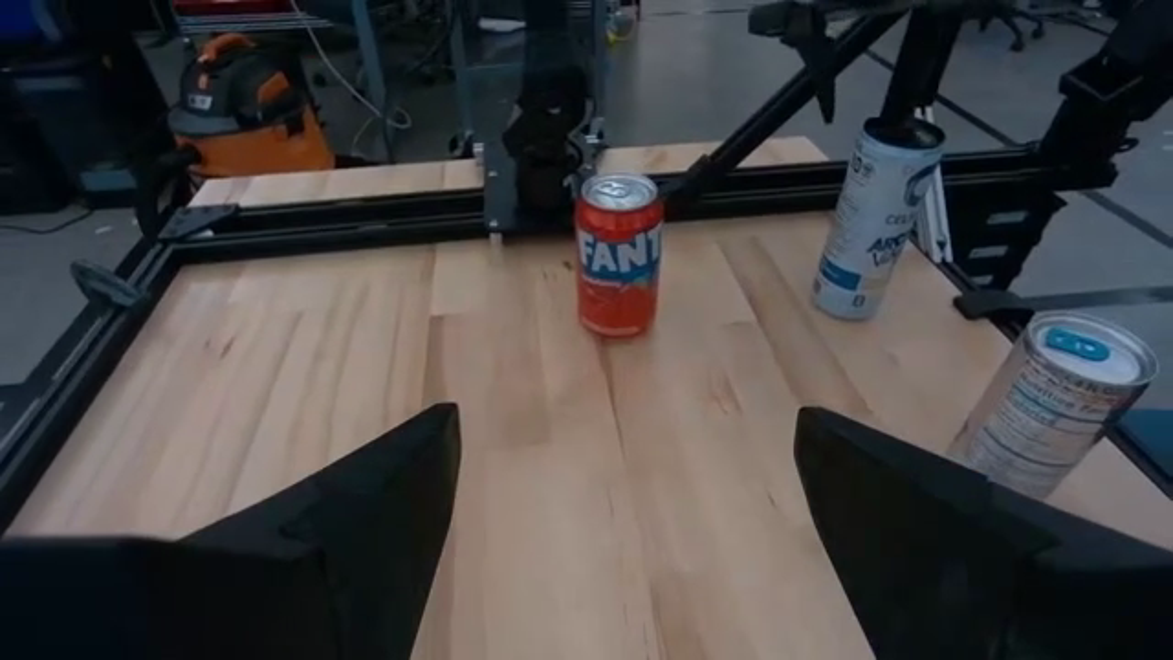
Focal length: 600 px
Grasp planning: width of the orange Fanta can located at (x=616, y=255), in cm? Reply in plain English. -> The width of the orange Fanta can located at (x=616, y=255) is 6.1 cm.
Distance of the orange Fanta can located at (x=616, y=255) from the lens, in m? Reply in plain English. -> Along the camera's viewing axis, the orange Fanta can located at (x=616, y=255) is 0.427 m out.
